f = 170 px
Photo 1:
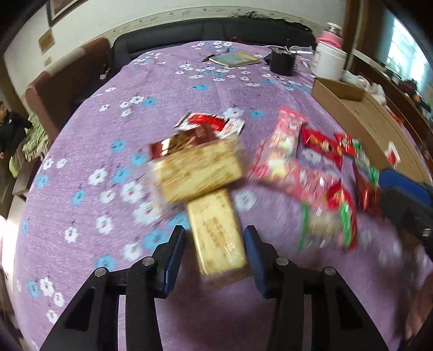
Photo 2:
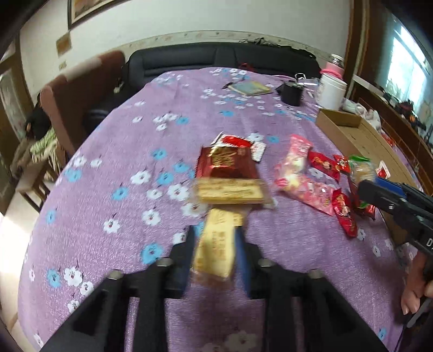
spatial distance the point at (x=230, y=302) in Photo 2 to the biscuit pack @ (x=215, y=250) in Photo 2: 5 cm
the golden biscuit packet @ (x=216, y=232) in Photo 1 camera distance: 12 cm
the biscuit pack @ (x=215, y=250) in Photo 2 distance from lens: 14 cm
